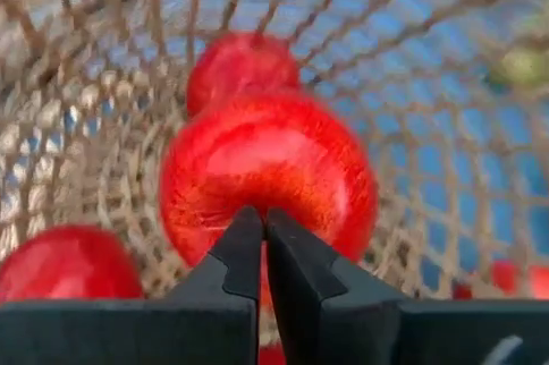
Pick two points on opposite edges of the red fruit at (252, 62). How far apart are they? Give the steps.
True size ≈ 6.8 cm
Edge pixels: (189, 80), (288, 53)
Size in pixels = sqrt((288 - 189)^2 + (80 - 53)^2) = 103 px
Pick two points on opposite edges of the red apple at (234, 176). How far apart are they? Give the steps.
True size ≈ 6.8 cm
Edge pixels: (161, 178), (371, 173)
Size in pixels = sqrt((371 - 161)^2 + (178 - 173)^2) = 210 px
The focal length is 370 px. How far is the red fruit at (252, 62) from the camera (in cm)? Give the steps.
Depth = focal length * true size / size in pixels = 370 * 6.8 / 103 = 24.4 cm
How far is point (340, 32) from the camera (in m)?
0.24
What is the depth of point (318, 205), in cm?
11.0
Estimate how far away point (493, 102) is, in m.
0.19
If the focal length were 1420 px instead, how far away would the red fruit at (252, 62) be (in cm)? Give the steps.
Depth = focal length * true size / size in pixels = 1420 * 6.8 / 103 = 93.7 cm
